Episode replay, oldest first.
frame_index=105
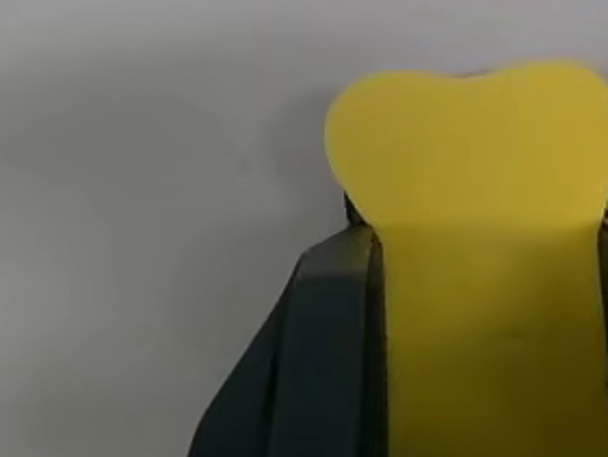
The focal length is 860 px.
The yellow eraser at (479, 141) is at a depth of 9.7 centimeters.
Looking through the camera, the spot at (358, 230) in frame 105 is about 9.2 centimeters away.
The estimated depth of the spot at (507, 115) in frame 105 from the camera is 9.8 centimeters.
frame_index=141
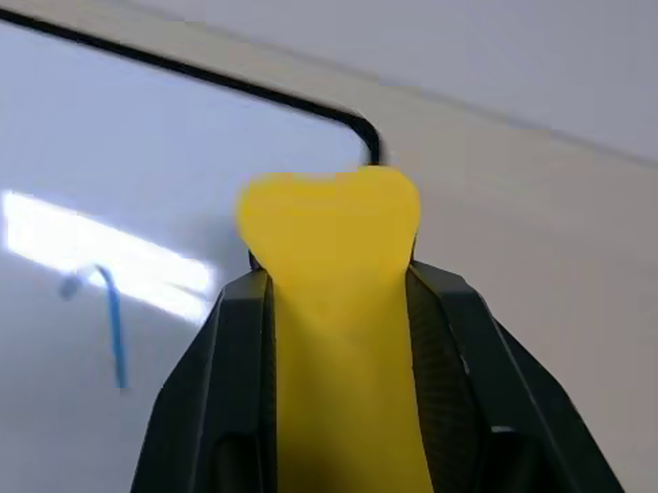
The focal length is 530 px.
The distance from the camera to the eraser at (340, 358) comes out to 9.5 centimeters.
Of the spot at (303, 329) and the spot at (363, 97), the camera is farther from the spot at (363, 97).
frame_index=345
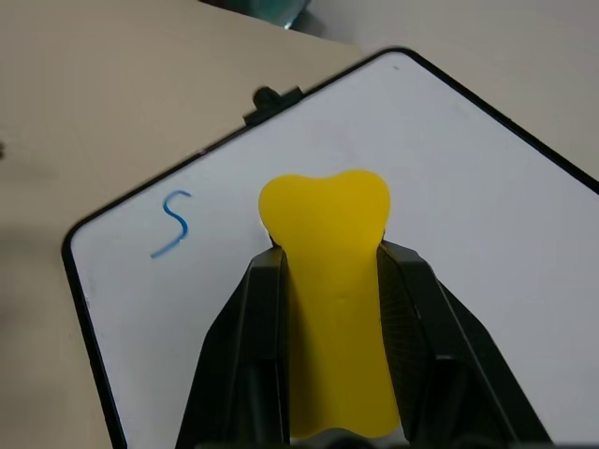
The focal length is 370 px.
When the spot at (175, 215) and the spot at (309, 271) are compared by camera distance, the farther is the spot at (175, 215).
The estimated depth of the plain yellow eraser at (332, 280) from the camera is 9.4 centimeters.
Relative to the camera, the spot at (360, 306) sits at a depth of 9.1 centimeters.
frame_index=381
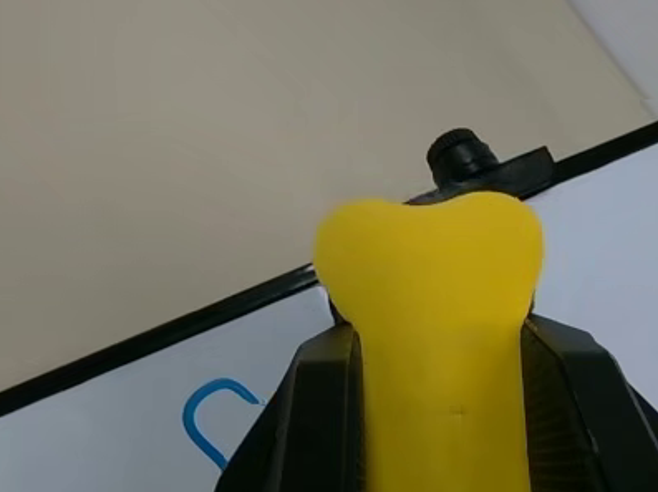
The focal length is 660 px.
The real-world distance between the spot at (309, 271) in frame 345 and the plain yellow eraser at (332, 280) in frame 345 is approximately 0.6 centimeters.
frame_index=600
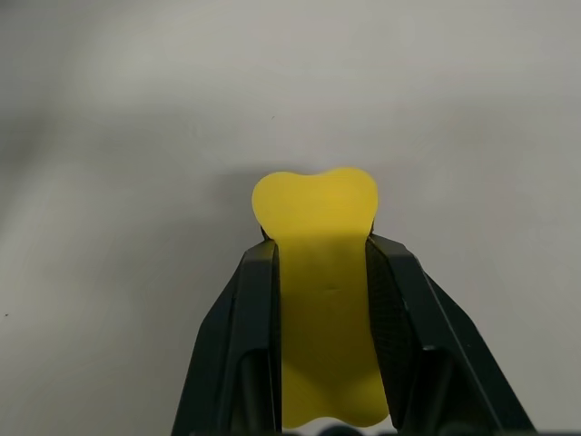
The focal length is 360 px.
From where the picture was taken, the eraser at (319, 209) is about 9.5 centimeters away.
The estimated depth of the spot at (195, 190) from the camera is 13.9 centimeters.
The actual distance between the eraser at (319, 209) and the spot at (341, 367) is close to 3.9 centimeters.
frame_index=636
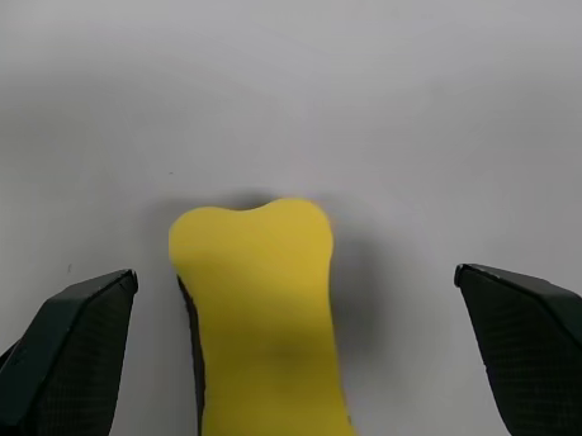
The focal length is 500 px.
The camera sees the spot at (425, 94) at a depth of 15.6 centimeters.
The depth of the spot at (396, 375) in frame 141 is 9.5 centimeters.
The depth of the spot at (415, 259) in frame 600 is 7.5 centimeters.
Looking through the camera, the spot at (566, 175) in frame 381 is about 13.2 centimeters away.
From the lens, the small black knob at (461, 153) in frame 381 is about 13.1 centimeters away.
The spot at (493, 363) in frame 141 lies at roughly 7.0 centimeters from the camera.
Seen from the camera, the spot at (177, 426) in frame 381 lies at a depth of 11.3 centimeters.
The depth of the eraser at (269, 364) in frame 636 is 10.4 centimeters.
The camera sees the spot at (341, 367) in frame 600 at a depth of 8.5 centimeters.
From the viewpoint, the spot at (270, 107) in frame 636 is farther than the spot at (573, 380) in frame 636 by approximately 7.6 centimeters.
